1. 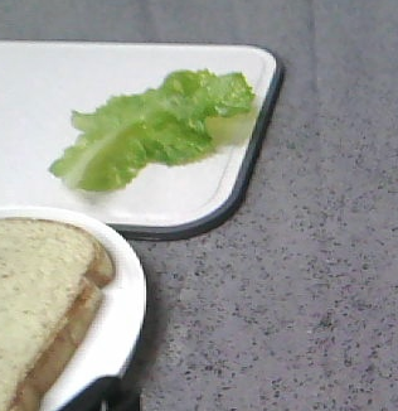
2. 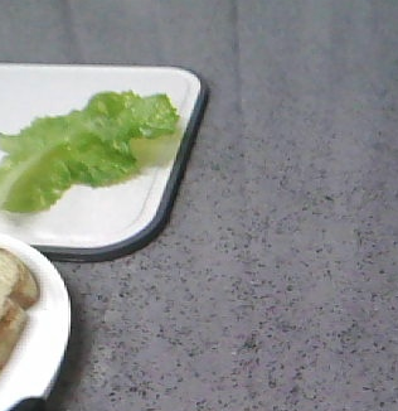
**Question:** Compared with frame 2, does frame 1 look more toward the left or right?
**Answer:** left

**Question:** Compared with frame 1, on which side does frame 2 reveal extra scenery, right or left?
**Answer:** right

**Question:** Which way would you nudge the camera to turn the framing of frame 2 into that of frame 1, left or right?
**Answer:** left

